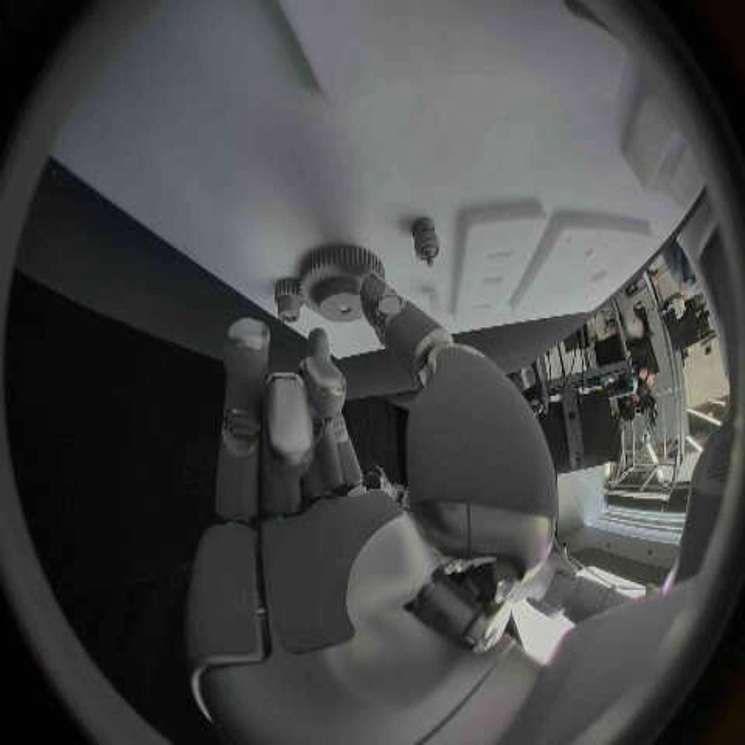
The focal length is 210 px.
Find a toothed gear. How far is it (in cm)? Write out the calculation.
Pixel: (332, 278)
Edges: (318, 313), (356, 247)
Span in the image = sqrt((356 - 318)^2 + (313 - 247)^2) = 76 px
Actual span ≈ 4.5 cm
Distance = focal length * actual span / span in the image = 210 * 4.5 / 76 = 12.4 cm
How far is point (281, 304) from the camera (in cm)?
13.7
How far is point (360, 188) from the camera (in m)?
0.08
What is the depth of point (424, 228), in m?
0.10
